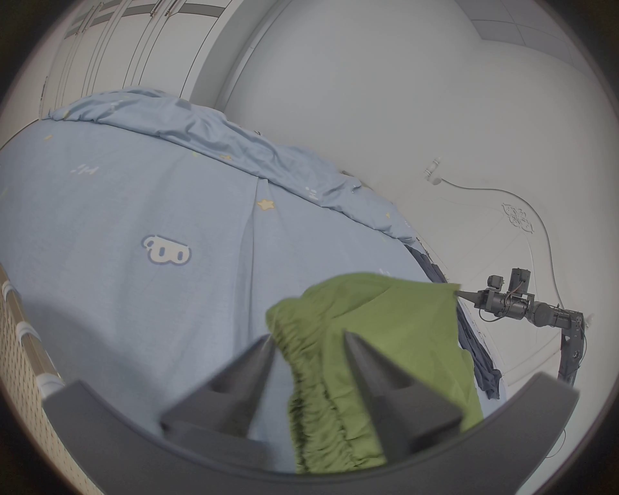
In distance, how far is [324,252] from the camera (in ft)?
0.942

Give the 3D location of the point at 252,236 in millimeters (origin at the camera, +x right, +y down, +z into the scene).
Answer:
(-76, -16, 219)

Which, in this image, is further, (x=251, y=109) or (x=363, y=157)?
(x=363, y=157)

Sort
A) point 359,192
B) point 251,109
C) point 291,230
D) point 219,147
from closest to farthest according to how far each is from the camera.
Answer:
point 291,230
point 219,147
point 359,192
point 251,109

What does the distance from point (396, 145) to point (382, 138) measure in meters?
0.176

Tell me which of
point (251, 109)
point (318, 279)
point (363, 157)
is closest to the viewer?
point (318, 279)

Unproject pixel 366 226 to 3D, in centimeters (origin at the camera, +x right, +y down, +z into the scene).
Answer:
(20.0, -7.5, 56.1)

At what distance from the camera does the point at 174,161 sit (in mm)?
235

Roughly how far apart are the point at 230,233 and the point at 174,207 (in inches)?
3.29

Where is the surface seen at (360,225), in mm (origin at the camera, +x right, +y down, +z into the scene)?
(163, -71, 520)

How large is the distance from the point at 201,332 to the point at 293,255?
154 mm

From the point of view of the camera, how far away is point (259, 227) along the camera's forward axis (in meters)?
0.240

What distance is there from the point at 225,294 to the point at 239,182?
0.795 feet

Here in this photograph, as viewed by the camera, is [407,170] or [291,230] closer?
[291,230]

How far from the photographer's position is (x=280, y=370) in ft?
0.338

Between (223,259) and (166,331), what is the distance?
9.2 centimetres

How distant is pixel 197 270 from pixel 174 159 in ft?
0.851

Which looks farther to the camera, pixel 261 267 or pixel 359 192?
pixel 359 192

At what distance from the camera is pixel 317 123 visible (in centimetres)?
115.0

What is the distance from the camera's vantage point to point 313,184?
43.9cm

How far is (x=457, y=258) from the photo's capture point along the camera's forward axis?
0.772 m

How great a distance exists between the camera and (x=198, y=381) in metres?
0.083

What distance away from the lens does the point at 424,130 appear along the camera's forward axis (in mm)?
1144
